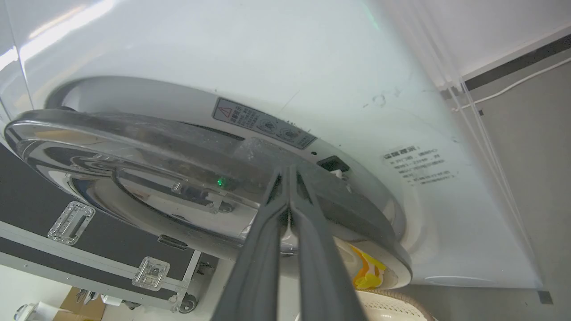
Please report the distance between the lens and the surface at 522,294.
350 millimeters.

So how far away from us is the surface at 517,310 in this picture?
345 millimeters.

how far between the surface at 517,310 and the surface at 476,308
61 millimeters.

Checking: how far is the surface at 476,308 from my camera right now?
381 millimeters.

